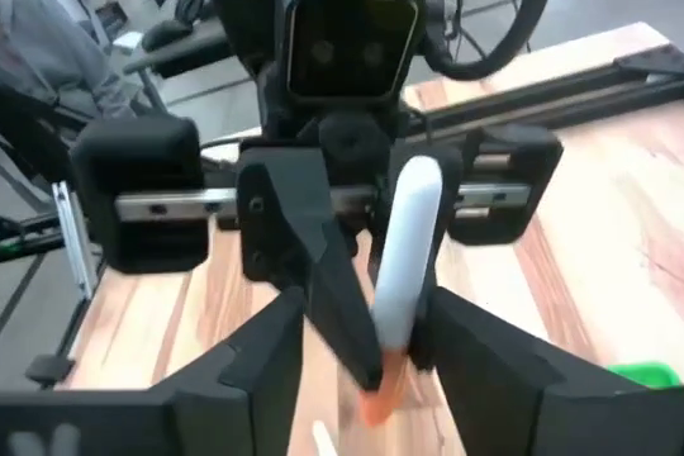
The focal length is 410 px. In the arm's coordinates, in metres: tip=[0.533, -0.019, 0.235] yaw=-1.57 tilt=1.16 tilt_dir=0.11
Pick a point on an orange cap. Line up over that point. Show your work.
Orange cap: pixel (379, 403)
Where the gripper would land: (366, 304)
Error right in the picture: about -0.002 m
Error up in the picture: about -0.018 m
Picture right, in the arm's axes = (cos(yaw), sin(yaw)) = (cos(-1.57), sin(-1.57)) = (0.001, -1.000)
Picture up, in the arm's axes = (-sin(yaw), cos(yaw)) = (1.000, 0.001)
Move = error right * picture right + error up * picture up = -0.002 * (0.001, -1.000) + (-0.018) * (1.000, 0.001) = (-0.018, 0.002) m
New position = tip + move = (0.533, -0.019) + (-0.018, 0.002) = (0.515, -0.017) m
Length of the move = sqrt((-0.018)^2 + 0.002^2) = 0.018 m
Lined up before moving (within 0.02 m)? 0.018 < 0.02, so yes
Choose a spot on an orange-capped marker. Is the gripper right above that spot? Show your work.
Orange-capped marker: pixel (418, 190)
Where the gripper would land: (366, 304)
Error right in the picture: about 0.018 m
Error up in the picture: about 0.006 m
Picture right, in the arm's axes = (cos(yaw), sin(yaw)) = (cos(-1.57), sin(-1.57)) = (0.001, -1.000)
Picture up, in the arm's axes = (-sin(yaw), cos(yaw)) = (1.000, 0.001)
Move = error right * picture right + error up * picture up = 0.018 * (0.001, -1.000) + 0.006 * (1.000, 0.001) = (0.006, -0.018) m
New position = tip + move = (0.533, -0.019) + (0.006, -0.018) = (0.539, -0.037) m
Length of the move = sqrt(0.006^2 + (-0.018)^2) = 0.019 m
Lined up (within 0.02 m)? 0.019 < 0.02, so yes
